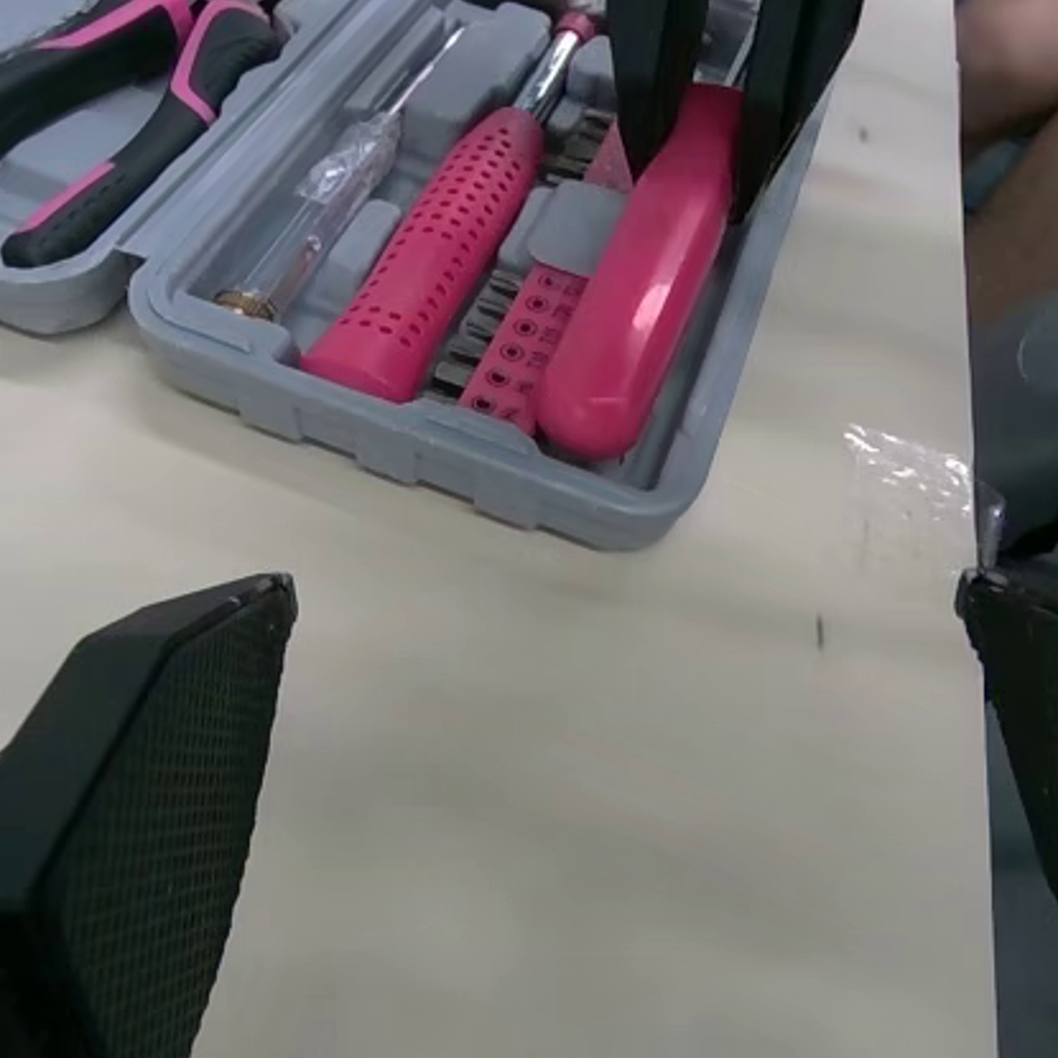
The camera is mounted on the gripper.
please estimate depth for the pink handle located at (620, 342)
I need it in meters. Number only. 0.176
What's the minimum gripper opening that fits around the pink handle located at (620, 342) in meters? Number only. 0.019
